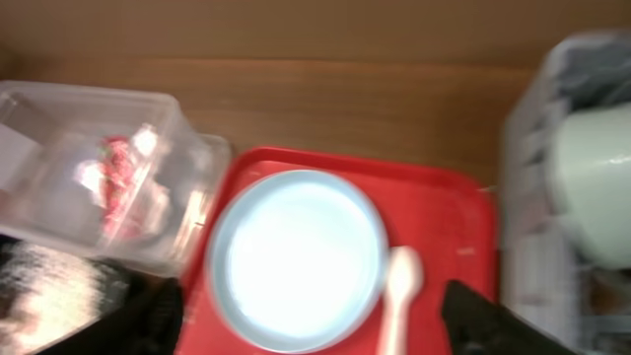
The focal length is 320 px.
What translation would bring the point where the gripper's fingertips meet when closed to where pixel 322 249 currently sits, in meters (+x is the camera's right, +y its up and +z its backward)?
(0.011, -0.043, -0.246)

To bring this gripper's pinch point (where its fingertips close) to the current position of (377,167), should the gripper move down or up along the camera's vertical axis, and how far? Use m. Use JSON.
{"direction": "up", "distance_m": 0.045}

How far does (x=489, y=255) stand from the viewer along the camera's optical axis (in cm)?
29.4

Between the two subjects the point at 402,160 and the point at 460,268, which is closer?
the point at 460,268

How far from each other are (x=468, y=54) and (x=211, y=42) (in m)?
0.368

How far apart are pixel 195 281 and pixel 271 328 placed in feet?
0.344

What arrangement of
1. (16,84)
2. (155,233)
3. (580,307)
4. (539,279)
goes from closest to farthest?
(539,279), (580,307), (155,233), (16,84)

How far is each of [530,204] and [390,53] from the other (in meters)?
0.269

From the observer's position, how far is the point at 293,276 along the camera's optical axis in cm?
33.6

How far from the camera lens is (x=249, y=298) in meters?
0.336

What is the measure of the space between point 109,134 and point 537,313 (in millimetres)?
559

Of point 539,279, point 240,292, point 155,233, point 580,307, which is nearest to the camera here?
point 539,279

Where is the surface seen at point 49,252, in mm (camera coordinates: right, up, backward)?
(-348, -101, -419)

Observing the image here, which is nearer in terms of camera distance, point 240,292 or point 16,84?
point 240,292

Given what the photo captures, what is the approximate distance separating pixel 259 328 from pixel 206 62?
16.32 inches

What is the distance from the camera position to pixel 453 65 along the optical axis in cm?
41.1

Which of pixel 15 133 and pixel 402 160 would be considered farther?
pixel 15 133

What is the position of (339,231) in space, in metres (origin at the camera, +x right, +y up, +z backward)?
(0.029, -0.059, -0.346)

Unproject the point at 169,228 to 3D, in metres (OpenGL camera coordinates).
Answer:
(-0.177, -0.064, -0.393)

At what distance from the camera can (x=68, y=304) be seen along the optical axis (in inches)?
15.01

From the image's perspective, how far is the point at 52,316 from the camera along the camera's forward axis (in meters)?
0.379

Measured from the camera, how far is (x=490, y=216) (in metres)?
0.309

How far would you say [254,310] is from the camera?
329 millimetres

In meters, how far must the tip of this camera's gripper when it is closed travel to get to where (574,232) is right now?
0.214

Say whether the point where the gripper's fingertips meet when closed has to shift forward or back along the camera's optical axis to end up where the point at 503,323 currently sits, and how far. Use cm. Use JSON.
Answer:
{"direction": "back", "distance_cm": 2.9}

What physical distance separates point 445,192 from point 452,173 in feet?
0.072

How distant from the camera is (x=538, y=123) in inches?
10.21
